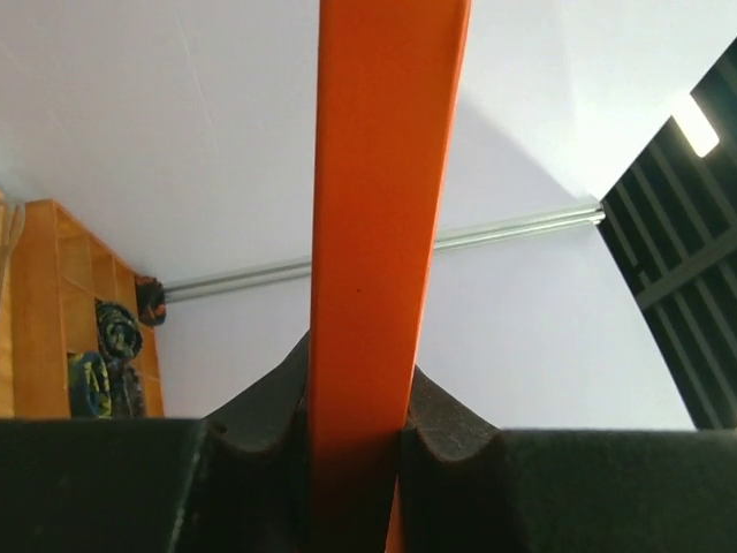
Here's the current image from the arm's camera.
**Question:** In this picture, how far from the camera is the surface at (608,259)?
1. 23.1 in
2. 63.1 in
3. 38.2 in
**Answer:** 3

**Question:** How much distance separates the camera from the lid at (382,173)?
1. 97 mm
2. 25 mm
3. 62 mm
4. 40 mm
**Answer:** 3

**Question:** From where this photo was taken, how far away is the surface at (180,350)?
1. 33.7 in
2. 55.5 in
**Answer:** 1

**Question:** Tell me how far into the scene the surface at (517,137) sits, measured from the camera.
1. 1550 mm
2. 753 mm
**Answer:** 2

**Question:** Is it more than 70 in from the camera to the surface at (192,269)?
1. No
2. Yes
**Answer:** 1

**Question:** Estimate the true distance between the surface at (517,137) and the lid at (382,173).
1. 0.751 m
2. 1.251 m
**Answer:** 1

